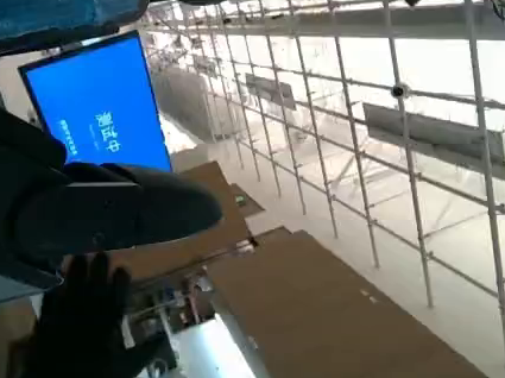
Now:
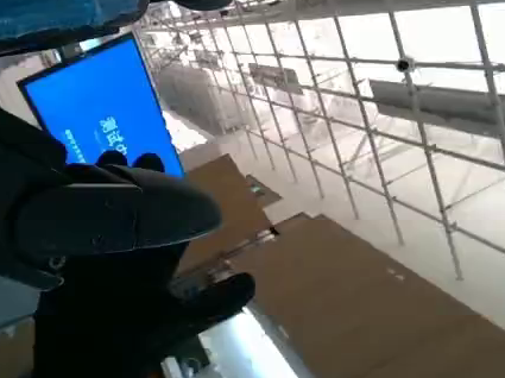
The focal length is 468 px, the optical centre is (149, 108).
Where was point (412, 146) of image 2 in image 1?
[398, 172]
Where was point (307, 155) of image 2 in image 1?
[293, 170]
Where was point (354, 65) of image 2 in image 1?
[350, 87]
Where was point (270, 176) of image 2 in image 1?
[255, 187]
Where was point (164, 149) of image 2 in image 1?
[158, 150]
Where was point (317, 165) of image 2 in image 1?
[303, 181]
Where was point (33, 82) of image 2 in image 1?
[34, 69]
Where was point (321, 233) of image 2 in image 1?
[299, 249]
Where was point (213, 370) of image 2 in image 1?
[179, 373]
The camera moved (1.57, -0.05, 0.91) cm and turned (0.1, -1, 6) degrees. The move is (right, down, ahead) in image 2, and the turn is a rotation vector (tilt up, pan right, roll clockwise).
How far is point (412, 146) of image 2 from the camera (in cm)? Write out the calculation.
Match in image 1: (398, 172)
Lens distortion: small
With the camera's turn undone = (398, 172) rotated by (-0.1, 1, -6) degrees = (414, 146)
Parallax in x = 414 − 412 = 2 px, too small to triangulate
Depth by eye ≈ 359.3 cm
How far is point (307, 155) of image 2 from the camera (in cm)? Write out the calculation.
Match in image 1: (293, 170)
Lens distortion: small
With the camera's turn undone = (293, 170) rotated by (-0.1, 1, -6) degrees = (308, 155)
Parallax in x = 308 − 307 = 1 px, too small to triangulate
Depth by eye ≈ 488.1 cm
